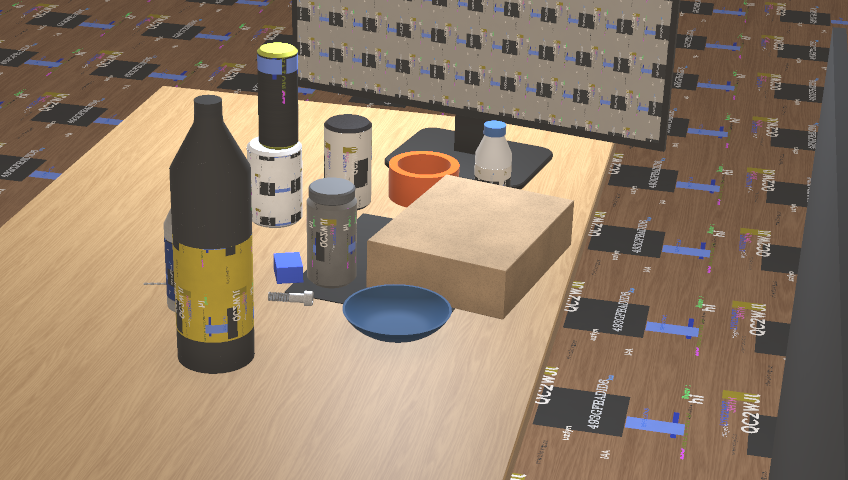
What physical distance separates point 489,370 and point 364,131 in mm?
482

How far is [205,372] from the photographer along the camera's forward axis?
1771 mm

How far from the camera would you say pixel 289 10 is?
5.343m

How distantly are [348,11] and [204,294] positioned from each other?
2.447 feet

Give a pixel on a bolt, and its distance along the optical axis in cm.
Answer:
[293, 297], 191.9 cm

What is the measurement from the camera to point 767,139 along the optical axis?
4.365 m

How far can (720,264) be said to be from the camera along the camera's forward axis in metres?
3.632

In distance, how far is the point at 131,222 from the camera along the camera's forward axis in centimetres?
213.3

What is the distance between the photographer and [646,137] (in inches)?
87.70

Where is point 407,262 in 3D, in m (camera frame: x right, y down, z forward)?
(-0.020, 0.028, 1.931)

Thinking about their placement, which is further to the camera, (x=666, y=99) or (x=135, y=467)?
(x=666, y=99)

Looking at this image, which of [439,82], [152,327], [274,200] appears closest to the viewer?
[152,327]

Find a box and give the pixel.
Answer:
(472, 244)

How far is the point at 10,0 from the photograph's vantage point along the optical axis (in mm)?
5360

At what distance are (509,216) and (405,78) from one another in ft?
1.357

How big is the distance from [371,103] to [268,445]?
296.3 cm

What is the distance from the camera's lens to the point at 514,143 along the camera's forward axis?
2408 millimetres

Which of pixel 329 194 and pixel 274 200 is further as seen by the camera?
pixel 274 200

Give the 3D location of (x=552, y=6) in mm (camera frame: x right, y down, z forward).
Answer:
(180, -327, 2210)
